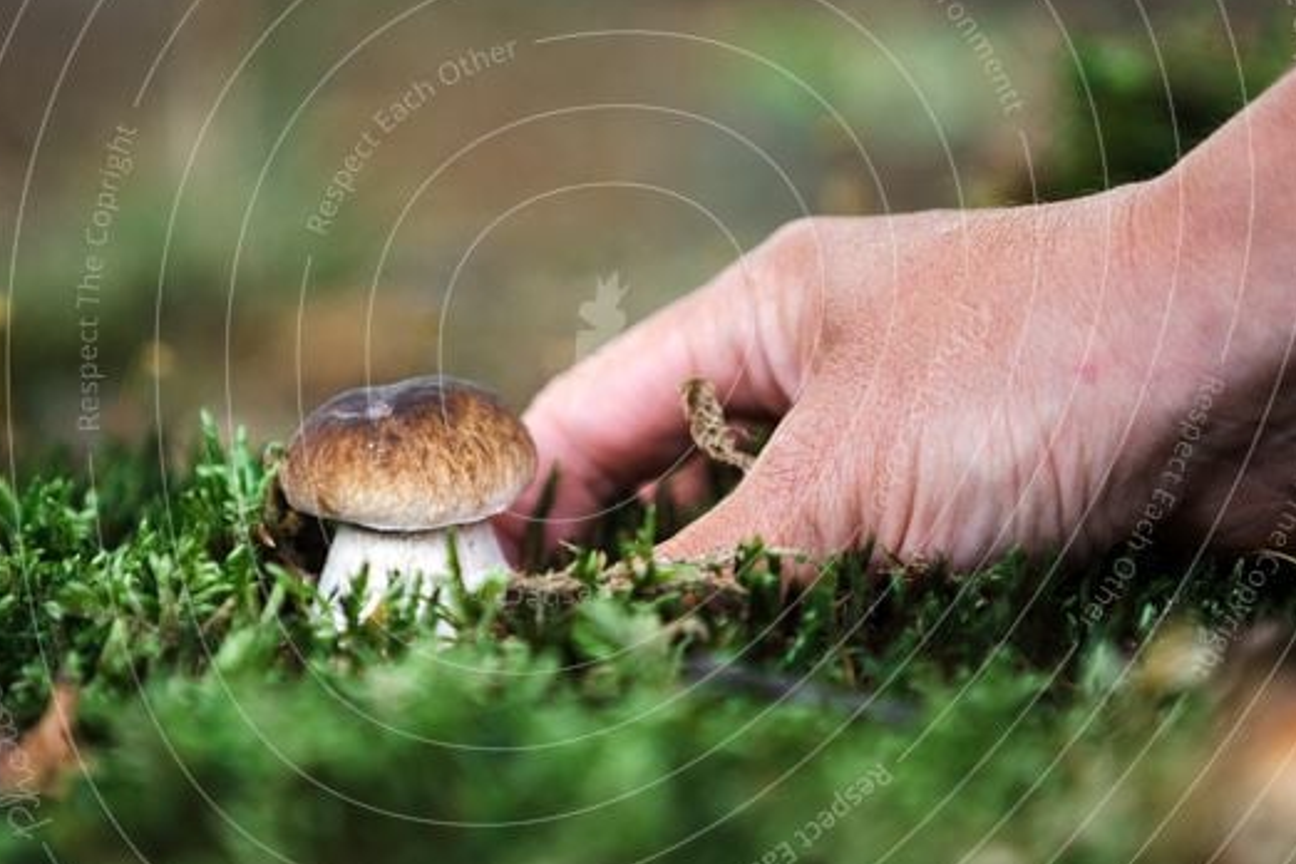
1. Estimate the distance between the camera and the brown mushroom cap located at x=408, y=455.
1. 87.6 in 2. 35.9 in 3. 23.0 in 4. 56.1 in
3
2. which of the point at x=480, y=805 and the point at x=1274, y=592 does the camera see from farther away
1. the point at x=480, y=805 2. the point at x=1274, y=592
2
3. Work out how far the point at x=800, y=651 is from the camera's viewpoint.
1. 13.1 in 2. 22.6 in
2
4. How far is the white mushroom stem located at x=408, y=557 to the brown mushroom cap located at x=408, y=455?
1. 0.6 in 2. 1.1 in 3. 2.3 in
2
